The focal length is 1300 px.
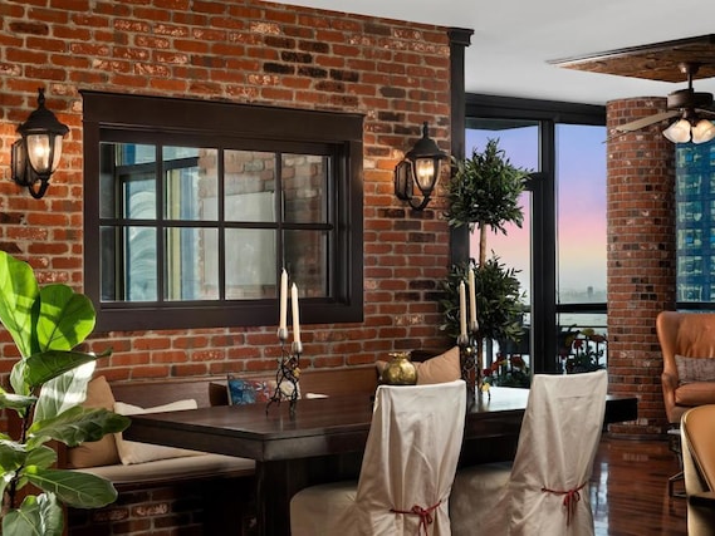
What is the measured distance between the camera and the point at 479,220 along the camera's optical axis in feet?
24.9

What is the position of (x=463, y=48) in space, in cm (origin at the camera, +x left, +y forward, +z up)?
(-64, 789, 133)

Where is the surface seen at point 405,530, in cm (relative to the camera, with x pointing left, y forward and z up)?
(-18, 483, -98)

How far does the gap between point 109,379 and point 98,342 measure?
7.6 inches

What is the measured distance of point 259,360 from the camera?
6925 millimetres

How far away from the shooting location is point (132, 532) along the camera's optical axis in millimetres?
6265

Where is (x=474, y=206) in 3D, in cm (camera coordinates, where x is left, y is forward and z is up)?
(-68, 757, 36)

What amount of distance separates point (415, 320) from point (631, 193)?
12.4 feet

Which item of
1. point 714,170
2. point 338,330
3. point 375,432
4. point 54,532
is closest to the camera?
point 54,532

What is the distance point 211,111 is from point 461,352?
6.39 feet

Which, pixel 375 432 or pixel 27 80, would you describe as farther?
pixel 27 80

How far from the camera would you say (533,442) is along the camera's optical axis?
5.17 meters

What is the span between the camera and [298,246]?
7243 mm

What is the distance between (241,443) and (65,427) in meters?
1.08

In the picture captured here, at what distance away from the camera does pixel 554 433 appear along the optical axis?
5.19 meters

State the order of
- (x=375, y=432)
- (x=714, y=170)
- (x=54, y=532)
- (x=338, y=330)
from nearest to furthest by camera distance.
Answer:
(x=54, y=532)
(x=375, y=432)
(x=338, y=330)
(x=714, y=170)

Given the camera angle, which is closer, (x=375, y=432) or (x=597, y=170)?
(x=375, y=432)

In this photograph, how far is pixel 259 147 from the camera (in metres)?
7.03

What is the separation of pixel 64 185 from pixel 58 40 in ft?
2.27

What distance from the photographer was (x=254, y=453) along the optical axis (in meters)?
4.58

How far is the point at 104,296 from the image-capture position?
6521mm

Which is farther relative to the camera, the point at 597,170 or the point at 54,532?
the point at 597,170

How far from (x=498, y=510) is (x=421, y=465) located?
0.73 m
